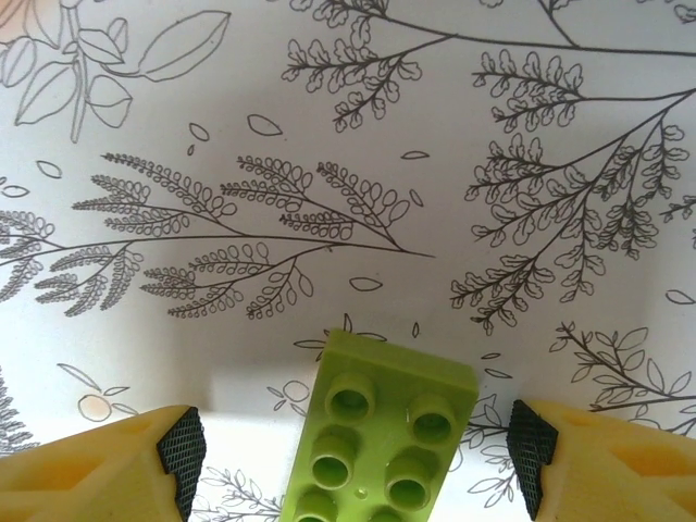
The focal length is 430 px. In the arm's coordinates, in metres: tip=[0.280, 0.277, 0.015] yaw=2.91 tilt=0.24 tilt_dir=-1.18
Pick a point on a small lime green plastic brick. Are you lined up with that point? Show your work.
Small lime green plastic brick: at (389, 407)
Spot straight below the gripper: (356, 422)
Offset right in the picture ≈ 0.008 m
Offset up in the picture ≈ 0.009 m
Picture right, in the arm's axes = (cos(yaw), sin(yaw)) = (cos(2.91), sin(2.91)) = (-0.973, 0.230)
Picture up, in the arm's axes = (-sin(yaw), cos(yaw)) = (-0.230, -0.973)
Move = offset right × picture right + offset up × picture up = 0.008 × (-0.973, 0.230) + 0.009 × (-0.230, -0.973) = (-0.010, -0.007) m
Target = tip + move = (0.280, 0.277) + (-0.010, -0.007) = (0.270, 0.270) m
Length of the move = √((-0.010)² + (-0.007)²) = 0.012 m
Lined up (within 0.02 m)? 0.012 < 0.02, so yes
